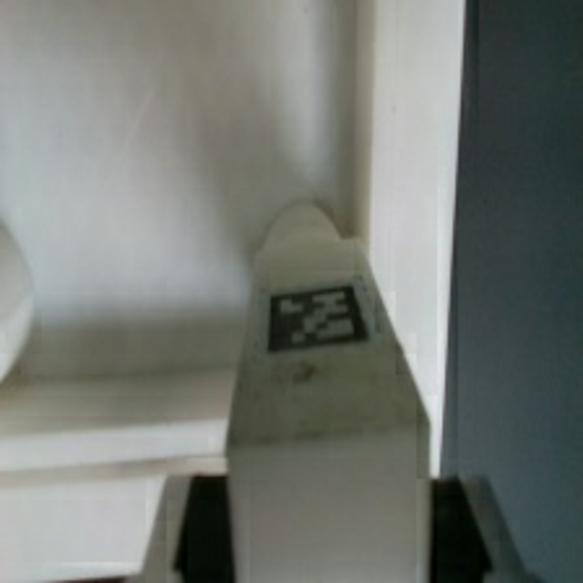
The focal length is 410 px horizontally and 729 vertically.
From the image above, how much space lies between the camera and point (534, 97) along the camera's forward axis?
15.5cm

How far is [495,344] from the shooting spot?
0.17 m

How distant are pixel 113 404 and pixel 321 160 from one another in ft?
0.28

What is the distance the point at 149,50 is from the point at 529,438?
17.5 cm

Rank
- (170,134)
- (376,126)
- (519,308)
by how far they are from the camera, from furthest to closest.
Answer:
(519,308) → (170,134) → (376,126)

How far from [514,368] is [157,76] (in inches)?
6.05

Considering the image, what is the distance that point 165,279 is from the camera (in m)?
0.15

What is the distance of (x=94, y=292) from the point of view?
0.493ft

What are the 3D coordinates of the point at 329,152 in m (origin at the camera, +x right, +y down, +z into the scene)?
(0.012, -0.028, 0.149)

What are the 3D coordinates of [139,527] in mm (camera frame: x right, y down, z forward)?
(-52, 45, 138)

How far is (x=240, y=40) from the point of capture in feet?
0.47

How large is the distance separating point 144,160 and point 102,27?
0.03 meters

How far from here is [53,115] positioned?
0.14 m

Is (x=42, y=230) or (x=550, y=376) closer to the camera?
(x=42, y=230)

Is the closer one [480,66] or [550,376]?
[480,66]

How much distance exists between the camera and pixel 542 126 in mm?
157

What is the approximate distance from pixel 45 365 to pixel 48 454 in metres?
0.03

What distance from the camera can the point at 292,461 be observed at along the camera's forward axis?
62 millimetres

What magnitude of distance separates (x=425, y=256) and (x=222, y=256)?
7.2 centimetres

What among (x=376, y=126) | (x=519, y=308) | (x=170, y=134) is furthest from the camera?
(x=519, y=308)

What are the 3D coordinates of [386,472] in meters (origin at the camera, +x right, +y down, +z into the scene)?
(0.014, 0.016, 0.063)

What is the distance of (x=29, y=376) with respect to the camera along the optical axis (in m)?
0.15

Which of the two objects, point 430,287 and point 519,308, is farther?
point 519,308
